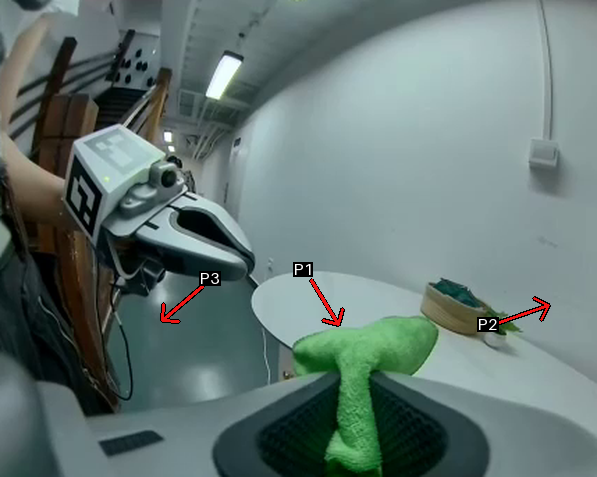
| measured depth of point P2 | 31 cm |
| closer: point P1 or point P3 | Point P1 |
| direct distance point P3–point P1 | 166 cm |
